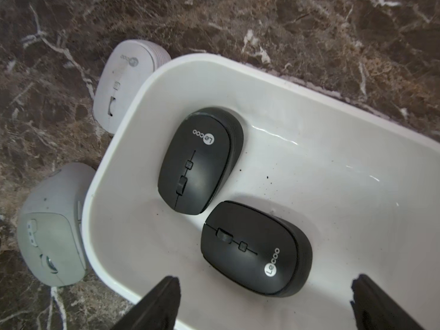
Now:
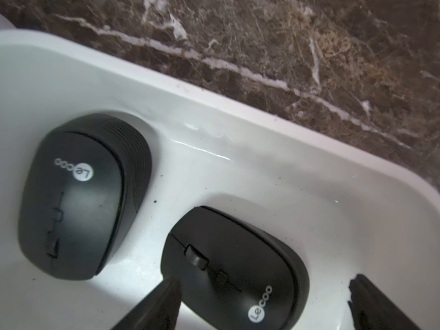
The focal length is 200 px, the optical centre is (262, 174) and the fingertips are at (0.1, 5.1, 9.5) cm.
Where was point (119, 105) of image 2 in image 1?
[228, 103]
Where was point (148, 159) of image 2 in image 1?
[241, 139]
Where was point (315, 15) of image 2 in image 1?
[364, 46]
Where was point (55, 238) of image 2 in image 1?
[184, 181]
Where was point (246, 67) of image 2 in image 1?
[310, 82]
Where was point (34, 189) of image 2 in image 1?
[177, 148]
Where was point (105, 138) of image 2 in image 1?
[221, 120]
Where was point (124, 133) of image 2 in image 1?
[231, 119]
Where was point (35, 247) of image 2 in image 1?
[168, 187]
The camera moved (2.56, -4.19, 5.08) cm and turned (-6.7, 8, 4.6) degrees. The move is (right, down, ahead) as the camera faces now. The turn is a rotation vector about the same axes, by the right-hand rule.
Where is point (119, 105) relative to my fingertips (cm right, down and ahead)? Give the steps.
Match in image 1: (228, 103)
Lens distortion: small
Corrected for the turn = (228, 103) rotated by (6.7, -8, -4.6) degrees = (189, 77)
Disparity in x = 189 - 119 = 70 px
Pixels from centre = 189 - 262 = -73 px
Depth = (focal length * move right - pixels from centre * move ahead) / disparity = (200 * 2.56 - (-73) * 5.08) / 70 = (512 - (-370.84)) / 70 = 882.84 / 70 = 12.6 cm
Right of the camera: about -9.1 cm
Down from the camera: about -4.0 cm
From the fingertips = (right, down, depth) - fingertips = (-9.1, -4.0, 12.6) - (0.1, 5.1, 9.5) = (-9.2, -9.1, 3.1) cm
Would closing now pinch that exact spot? no
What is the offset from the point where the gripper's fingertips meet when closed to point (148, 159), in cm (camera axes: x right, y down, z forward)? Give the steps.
Match in image 1: (241, 139)
Lens distortion: small
Corrected for the turn = (241, 139) rotated by (6.7, -8, -4.6) degrees = (207, 116)
Disparity in x = 207 - 148 = 59 px
Pixels from centre = 207 - 262 = -55 px
Depth = (focal length * move right - pixels from centre * move ahead) / disparity = (200 * 2.56 - (-55) * 5.08) / 59 = (512 - (-279.4)) / 59 = 791.4 / 59 = 13.4 cm
Right of the camera = (x - centre x) * depth / focal length = (148 - 262) * 13.4 / 200 = -7.6 cm
Down from the camera = (y - centre y) * depth / focal length = (159 - 174) * 13.4 / 200 = -1.0 cm
From the fingertips = (right, down, depth) - fingertips = (-7.6, -1.0, 13.4) - (0.1, 5.1, 9.5) = (-7.7, -6.1, 3.9) cm
Would closing now pinch that exact spot? no
